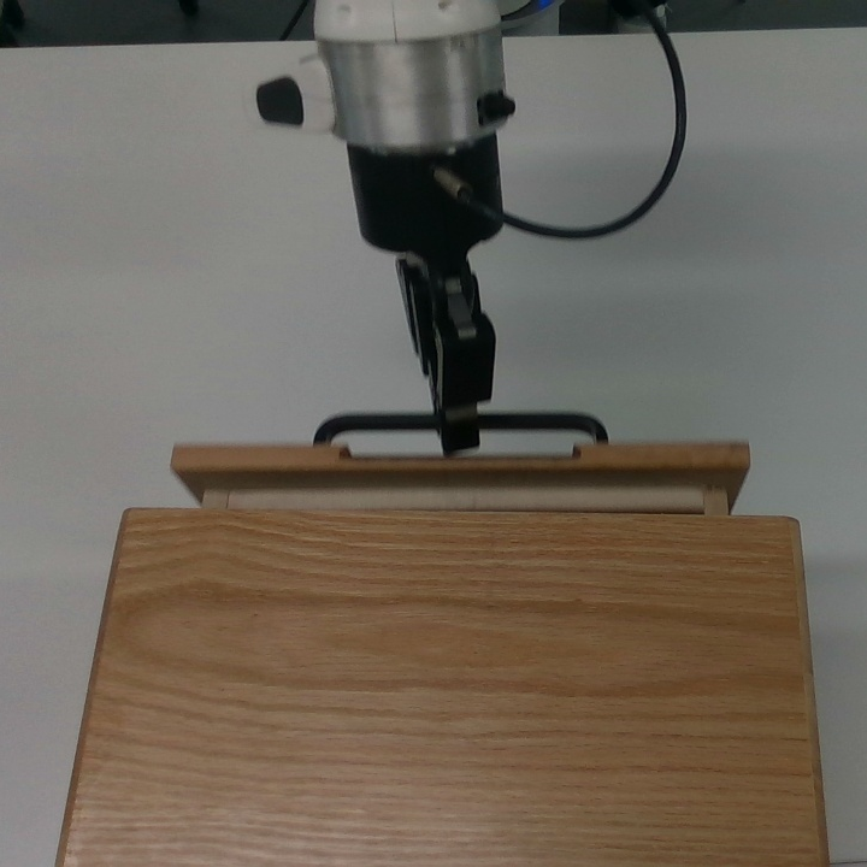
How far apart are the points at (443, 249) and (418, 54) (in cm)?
9.3
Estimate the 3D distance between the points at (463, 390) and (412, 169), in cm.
11.8
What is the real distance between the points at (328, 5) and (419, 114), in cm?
6.2
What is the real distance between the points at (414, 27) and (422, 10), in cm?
0.8
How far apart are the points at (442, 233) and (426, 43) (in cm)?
8.9
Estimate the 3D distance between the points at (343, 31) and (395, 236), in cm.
9.6
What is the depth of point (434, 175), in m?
0.52
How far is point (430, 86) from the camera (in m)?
0.48
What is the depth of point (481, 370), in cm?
54.8
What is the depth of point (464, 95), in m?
0.49
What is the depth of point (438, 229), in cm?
52.3
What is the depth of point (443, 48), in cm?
48.0
